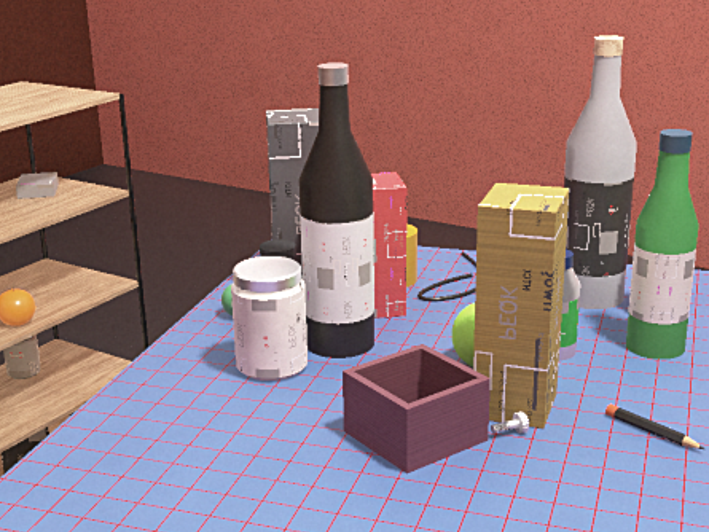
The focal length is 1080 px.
- Work out how far the jar at (270, 317) is from the camera's viewpoint. Answer in a sentence.
- The depth is 106.3 cm.
- Which object has the greater depth, the point at (435, 314) or the point at (222, 416)? Answer in a sentence.
- The point at (435, 314) is the farther one.
- Where along the depth axis is the bottle at (663, 255), counting from the camera? Tell me briefly.
- Close to 108.9 cm.
- What's the depth to the point at (306, 308)? Tell me briefly.
- Roughly 114.4 cm from the viewpoint.
